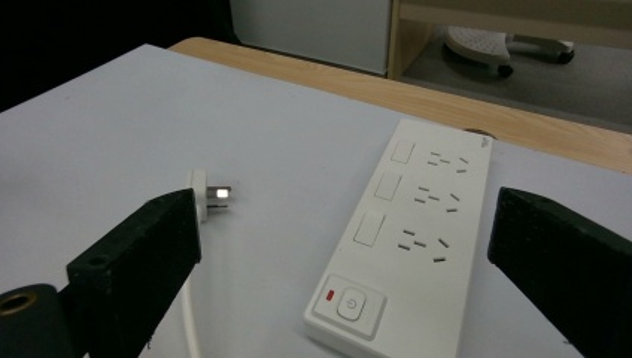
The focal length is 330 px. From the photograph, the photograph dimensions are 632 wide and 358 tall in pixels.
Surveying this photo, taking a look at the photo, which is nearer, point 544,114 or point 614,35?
point 614,35

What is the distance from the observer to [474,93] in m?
1.511

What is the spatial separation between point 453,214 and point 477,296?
0.056m

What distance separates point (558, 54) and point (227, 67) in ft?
6.191

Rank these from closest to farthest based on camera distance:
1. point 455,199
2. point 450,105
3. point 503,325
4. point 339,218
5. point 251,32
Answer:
1. point 503,325
2. point 455,199
3. point 339,218
4. point 450,105
5. point 251,32

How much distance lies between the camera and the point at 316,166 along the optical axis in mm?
314

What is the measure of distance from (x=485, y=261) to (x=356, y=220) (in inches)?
3.81

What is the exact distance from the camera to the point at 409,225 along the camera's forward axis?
0.228 metres

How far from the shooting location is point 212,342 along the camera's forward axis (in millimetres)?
205

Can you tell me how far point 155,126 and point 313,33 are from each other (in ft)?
4.478

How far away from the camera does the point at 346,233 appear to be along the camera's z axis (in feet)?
0.748

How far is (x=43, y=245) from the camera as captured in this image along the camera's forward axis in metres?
0.269

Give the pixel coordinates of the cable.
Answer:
[190,321]

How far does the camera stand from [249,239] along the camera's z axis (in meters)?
0.260

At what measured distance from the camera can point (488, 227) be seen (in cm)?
25.2

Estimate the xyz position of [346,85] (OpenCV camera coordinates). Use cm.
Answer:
(4.4, -13.1, 45.6)

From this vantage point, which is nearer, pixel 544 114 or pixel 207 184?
pixel 207 184

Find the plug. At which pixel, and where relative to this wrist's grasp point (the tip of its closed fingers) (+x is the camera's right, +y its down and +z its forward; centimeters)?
(207, 196), offset (-9.8, 0.8, 15.8)

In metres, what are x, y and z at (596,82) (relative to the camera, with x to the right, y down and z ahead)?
(1.321, -0.450, 1.510)
